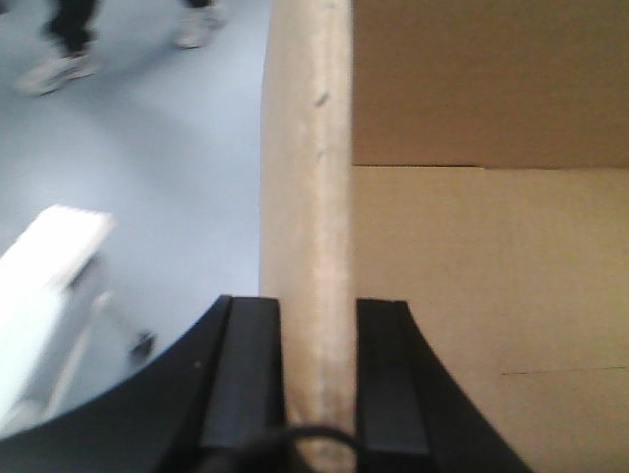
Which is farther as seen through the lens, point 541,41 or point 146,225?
point 146,225

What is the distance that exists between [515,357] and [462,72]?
16.6cm

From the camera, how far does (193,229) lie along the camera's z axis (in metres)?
1.256

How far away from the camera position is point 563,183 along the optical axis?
1.208 feet

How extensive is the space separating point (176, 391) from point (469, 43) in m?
0.201

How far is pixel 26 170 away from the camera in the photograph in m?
1.411

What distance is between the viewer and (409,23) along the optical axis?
22.6 centimetres

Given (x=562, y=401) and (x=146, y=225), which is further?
(x=146, y=225)

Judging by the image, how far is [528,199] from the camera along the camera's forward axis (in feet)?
1.181

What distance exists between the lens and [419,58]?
238 millimetres

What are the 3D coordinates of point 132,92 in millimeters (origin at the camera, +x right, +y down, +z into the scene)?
(-622, -491, 1850)

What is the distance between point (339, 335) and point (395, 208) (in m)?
0.265

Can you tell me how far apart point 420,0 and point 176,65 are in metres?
2.042

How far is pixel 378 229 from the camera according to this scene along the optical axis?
340mm

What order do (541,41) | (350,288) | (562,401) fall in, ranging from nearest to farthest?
1. (350,288)
2. (541,41)
3. (562,401)

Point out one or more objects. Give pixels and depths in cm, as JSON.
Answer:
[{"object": "grey-blue floor", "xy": [169, 141], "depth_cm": 150.4}]

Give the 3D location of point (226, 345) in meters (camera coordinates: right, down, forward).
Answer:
(-0.015, 0.019, 0.095)

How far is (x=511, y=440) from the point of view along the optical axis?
298mm
